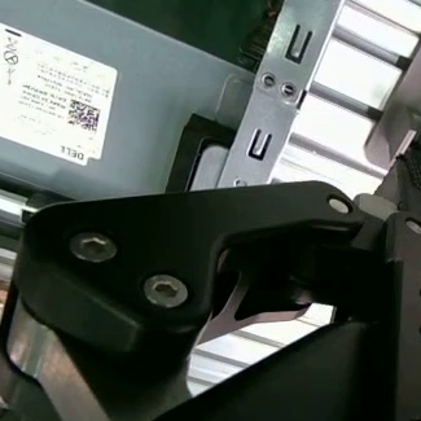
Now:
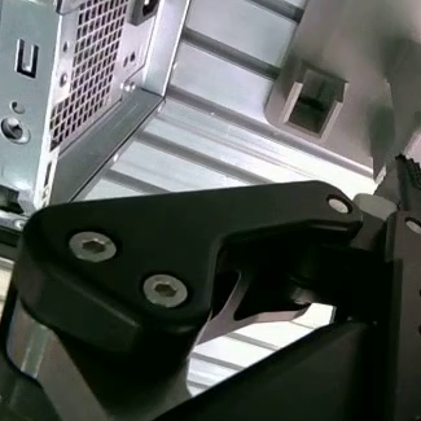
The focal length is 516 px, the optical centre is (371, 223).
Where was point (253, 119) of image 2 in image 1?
[350, 157]
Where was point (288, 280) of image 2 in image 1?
on the gripper
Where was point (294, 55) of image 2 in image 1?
[399, 100]
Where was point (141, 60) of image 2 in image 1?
hidden
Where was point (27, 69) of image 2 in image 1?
[257, 153]
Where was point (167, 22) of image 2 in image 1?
hidden
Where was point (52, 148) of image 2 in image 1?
hidden
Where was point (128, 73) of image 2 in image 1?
hidden
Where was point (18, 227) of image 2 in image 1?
hidden
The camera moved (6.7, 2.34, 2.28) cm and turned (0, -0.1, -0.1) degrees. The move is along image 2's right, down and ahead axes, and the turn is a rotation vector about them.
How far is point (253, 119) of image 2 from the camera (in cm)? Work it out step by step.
Same point in image 1: (350, 157)
Lens distortion: small
With the camera's turn undone = (350, 157) rotated by (0, 0.1, 0.1) degrees = (351, 157)
Parallax in x = 351 - 253 = 98 px
Pixels from centre = 351 - 371 = -20 px
Depth = (focal length * move right - pixels from centre * move ahead) / parallax = (516 * 6.7 - (-20) * 2.28) / 98 = (3457.2 - (-45.6)) / 98 = 3502.8 / 98 = 35.7 cm
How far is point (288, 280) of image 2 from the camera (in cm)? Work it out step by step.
Same point in image 1: it moves with the camera, so can't triangulate
Estimated depth ≈ 11.5 cm
